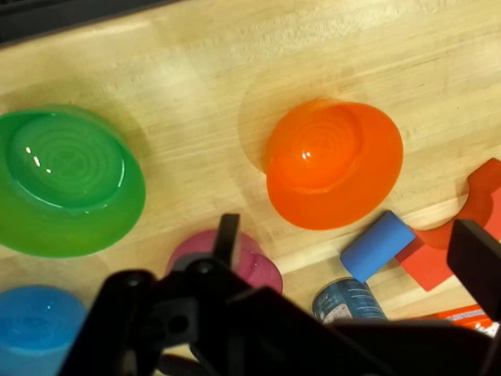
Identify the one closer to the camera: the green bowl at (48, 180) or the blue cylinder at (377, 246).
The green bowl.

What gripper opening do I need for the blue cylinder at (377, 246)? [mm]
40 mm.

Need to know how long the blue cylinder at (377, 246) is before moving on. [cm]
7.7 cm.

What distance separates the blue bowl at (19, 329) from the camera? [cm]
37.5 cm.

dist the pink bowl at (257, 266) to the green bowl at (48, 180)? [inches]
7.7 in.

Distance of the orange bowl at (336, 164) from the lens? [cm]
36.3 cm.

